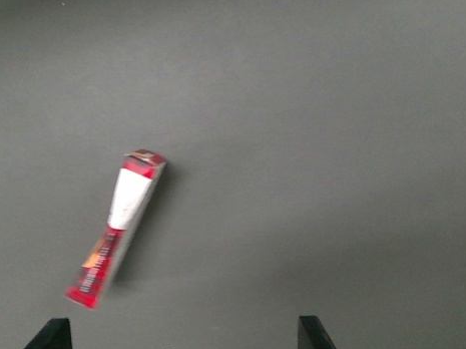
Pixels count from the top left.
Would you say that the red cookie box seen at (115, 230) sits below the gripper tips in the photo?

no

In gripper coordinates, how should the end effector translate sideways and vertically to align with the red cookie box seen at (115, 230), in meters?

0.106 left; 0.045 down

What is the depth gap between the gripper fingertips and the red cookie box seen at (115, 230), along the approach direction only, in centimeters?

32.6

